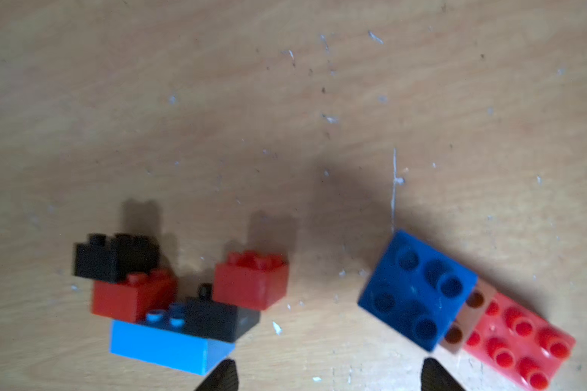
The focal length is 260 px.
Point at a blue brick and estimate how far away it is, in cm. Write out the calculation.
Pixel: (158, 344)
Edges: (111, 325), (229, 353)
Span in the image = sqrt((229 - 111)^2 + (353 - 325)^2) = 121 px
True span: about 6.7 cm
Depth = focal length * true span / span in the image = 260 * 6.7 / 121 = 14.4 cm
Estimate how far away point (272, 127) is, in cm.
15.9
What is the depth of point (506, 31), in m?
0.135
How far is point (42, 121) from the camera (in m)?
0.190
